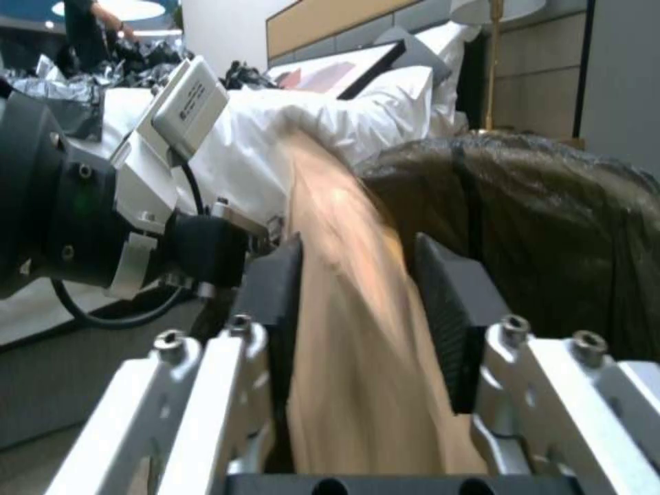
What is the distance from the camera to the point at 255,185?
0.786m

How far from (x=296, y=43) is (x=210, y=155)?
2003mm

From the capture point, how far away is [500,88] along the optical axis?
1.402 m

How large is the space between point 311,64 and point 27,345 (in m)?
1.431

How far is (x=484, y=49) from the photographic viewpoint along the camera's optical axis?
1.375 m

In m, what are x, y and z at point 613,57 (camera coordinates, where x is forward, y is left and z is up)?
(1.095, -0.945, 0.478)

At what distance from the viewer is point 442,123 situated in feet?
4.167

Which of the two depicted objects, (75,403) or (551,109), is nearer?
(75,403)

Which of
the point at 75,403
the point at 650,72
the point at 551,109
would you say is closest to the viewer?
the point at 75,403

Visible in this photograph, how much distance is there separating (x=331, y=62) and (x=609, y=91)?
103.6 cm

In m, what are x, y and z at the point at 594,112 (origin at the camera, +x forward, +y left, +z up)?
(1.160, -0.933, 0.361)

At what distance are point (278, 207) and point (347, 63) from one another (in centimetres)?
74.3

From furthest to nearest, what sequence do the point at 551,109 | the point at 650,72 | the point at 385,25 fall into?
1. the point at 385,25
2. the point at 551,109
3. the point at 650,72

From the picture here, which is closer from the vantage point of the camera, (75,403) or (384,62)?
(75,403)

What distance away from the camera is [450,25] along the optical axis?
4.724ft

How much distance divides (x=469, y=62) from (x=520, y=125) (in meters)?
0.297

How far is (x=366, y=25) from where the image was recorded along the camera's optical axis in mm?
1899

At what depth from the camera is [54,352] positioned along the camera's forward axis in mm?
654

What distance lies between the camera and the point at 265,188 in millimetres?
799

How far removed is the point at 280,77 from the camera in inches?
73.52

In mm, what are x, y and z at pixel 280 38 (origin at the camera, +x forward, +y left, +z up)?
(2633, 387, 1253)

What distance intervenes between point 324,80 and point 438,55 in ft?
1.529

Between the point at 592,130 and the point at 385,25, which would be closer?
the point at 592,130
